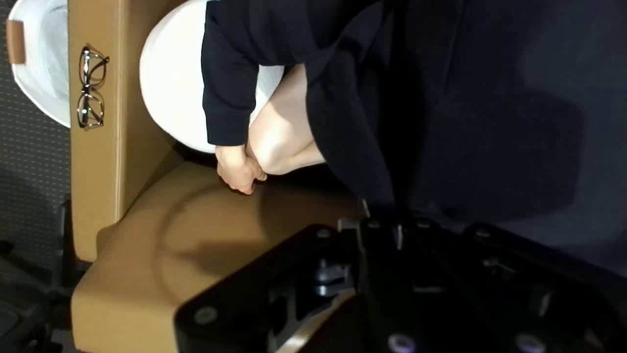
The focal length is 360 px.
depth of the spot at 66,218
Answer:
Around 138.1 cm
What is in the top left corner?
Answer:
A white, round basket-like container with a brown tab
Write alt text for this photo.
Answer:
A gripper's view of a person in dark clothing on a tan sofa, with glasses resting on the armrest.
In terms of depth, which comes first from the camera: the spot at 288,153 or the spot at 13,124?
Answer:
The spot at 288,153
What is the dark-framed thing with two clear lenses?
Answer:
It is a pair of glasses.
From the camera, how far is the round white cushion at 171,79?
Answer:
Around 63.4 cm
